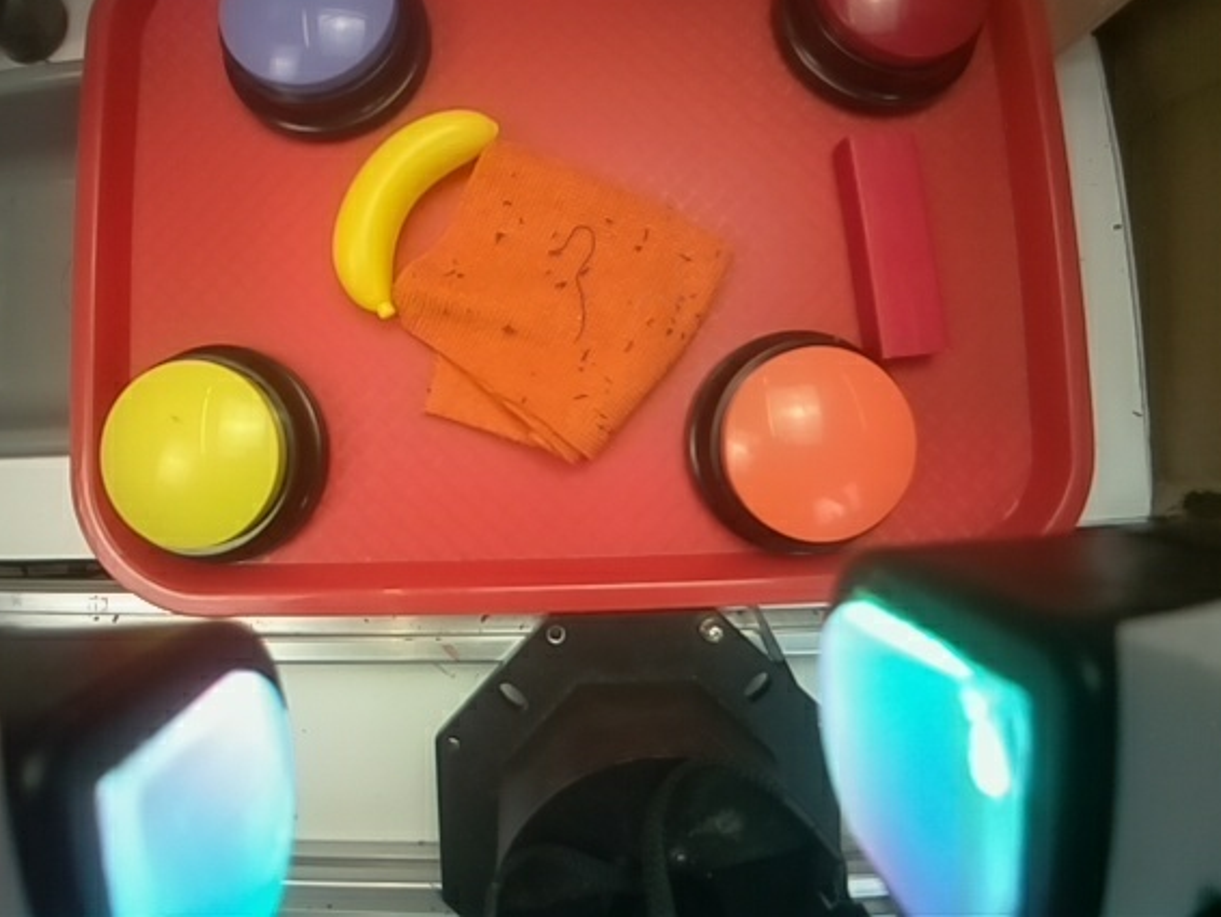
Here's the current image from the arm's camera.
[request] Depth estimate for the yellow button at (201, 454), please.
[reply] 9.9 in
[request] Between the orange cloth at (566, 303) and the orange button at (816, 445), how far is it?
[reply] 4.2 in
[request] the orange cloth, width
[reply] 4.3 in
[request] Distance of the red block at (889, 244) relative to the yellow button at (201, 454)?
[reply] 10.9 in
